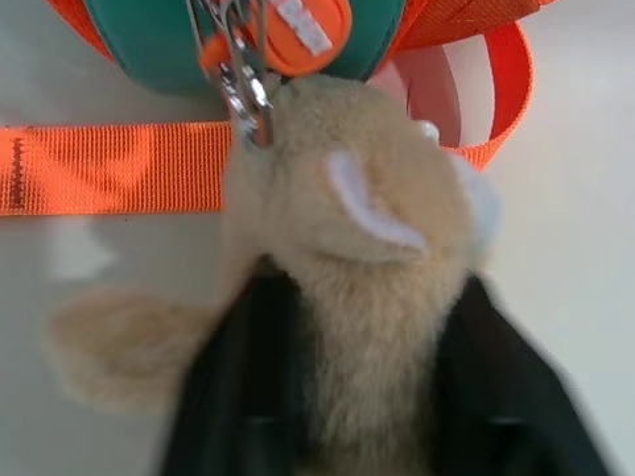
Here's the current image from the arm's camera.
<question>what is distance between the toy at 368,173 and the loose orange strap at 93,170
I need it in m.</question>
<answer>Straight line: 0.086 m.</answer>
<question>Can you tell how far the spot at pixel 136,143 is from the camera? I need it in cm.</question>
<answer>I'd estimate 12.8 cm.</answer>
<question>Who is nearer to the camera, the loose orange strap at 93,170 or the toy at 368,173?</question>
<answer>Pretty sure it's the toy.</answer>
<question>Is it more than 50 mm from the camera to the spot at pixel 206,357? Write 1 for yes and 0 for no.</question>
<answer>1</answer>
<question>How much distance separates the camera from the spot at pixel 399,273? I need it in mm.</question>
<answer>About 66 mm.</answer>
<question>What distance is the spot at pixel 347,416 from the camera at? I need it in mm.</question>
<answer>68 mm.</answer>
